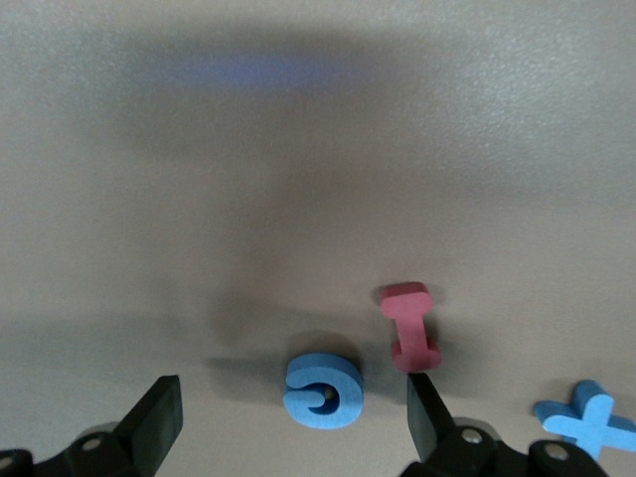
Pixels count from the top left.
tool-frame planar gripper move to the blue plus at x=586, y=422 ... right: 4.2 inches; down: 0.2 inches
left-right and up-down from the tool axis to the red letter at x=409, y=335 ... right: 1.6 inches; up: 1.2 inches
